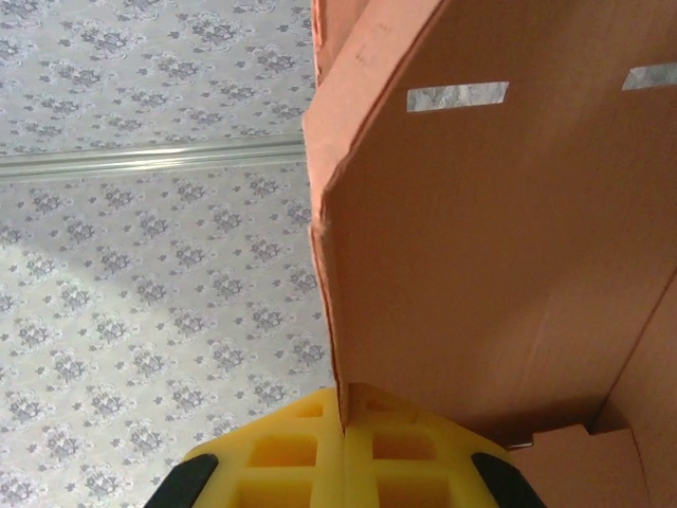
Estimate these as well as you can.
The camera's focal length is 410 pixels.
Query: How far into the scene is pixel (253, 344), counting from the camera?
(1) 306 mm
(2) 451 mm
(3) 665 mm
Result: (3) 665 mm
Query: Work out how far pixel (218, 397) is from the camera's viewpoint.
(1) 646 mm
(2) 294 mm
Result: (1) 646 mm
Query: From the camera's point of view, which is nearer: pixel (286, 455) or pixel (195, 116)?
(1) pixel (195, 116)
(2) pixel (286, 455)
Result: (2) pixel (286, 455)
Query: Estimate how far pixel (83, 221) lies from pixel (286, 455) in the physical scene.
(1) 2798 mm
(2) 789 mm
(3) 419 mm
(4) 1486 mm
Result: (2) 789 mm
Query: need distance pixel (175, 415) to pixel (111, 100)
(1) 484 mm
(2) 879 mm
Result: (1) 484 mm
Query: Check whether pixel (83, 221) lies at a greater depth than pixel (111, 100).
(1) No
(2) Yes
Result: (2) Yes
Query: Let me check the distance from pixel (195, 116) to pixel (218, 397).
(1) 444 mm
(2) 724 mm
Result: (1) 444 mm
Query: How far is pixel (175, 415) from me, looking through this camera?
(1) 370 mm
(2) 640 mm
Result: (2) 640 mm
